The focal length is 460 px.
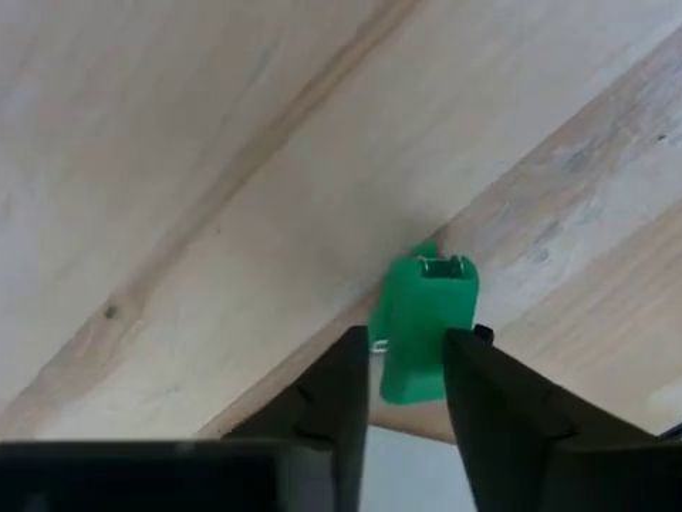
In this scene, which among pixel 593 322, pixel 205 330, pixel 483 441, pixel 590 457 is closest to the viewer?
pixel 590 457

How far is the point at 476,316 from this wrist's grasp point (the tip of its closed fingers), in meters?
0.035

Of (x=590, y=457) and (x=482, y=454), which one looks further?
(x=482, y=454)

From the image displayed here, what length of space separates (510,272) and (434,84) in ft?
0.194

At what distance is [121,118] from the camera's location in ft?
0.274

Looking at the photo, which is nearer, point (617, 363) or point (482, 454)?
point (482, 454)

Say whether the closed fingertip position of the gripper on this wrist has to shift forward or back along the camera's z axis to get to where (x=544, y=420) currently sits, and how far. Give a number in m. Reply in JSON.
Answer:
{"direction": "back", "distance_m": 0.047}

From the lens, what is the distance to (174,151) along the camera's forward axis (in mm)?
89

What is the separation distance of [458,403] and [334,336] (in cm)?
4.6

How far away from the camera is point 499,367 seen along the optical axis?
0.262ft

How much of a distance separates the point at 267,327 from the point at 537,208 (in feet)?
0.247

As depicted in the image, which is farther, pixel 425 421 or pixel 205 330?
pixel 425 421

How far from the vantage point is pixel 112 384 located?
0.125 m

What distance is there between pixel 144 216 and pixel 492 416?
77 mm

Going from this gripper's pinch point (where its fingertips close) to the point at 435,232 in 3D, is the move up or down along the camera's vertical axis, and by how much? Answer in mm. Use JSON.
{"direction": "up", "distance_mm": 26}

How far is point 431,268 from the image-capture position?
4.20 inches

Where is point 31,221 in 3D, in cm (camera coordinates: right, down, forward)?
(-6.1, -0.7, 9.3)

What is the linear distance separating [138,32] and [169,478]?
0.227 feet

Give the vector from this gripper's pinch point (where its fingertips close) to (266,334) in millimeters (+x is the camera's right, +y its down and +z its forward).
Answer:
(-34, 1, 15)

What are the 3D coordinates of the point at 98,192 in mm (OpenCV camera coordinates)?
(-47, -12, 91)

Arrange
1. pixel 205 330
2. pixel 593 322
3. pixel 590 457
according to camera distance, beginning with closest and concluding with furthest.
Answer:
pixel 590 457, pixel 205 330, pixel 593 322

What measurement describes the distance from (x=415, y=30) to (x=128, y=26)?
0.048 meters

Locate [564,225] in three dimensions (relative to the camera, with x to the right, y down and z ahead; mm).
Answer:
(58, -8, 117)

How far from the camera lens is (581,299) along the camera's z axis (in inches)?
5.39

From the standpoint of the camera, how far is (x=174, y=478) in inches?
1.43

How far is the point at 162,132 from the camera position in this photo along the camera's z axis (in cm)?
8.6

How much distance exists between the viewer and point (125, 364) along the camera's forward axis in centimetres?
12.2
